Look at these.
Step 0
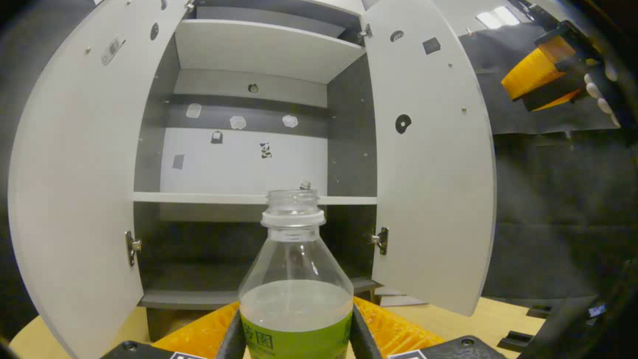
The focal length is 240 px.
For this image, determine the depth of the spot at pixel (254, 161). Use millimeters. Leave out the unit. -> 628
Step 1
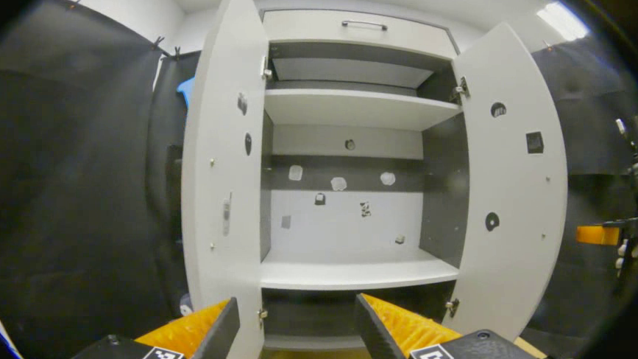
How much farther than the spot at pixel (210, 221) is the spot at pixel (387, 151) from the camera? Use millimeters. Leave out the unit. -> 504
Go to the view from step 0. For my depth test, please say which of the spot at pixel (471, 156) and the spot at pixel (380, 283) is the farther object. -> spot at pixel (380, 283)
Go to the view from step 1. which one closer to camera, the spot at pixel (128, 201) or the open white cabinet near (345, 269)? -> open white cabinet near (345, 269)
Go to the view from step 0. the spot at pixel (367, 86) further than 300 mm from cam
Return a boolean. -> True
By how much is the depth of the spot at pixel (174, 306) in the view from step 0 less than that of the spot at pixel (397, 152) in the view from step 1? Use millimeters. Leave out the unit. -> 441
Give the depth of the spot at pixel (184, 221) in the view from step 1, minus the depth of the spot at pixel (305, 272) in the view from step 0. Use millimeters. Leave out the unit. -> 79
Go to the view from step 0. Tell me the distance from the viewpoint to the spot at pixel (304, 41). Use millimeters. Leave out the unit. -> 493
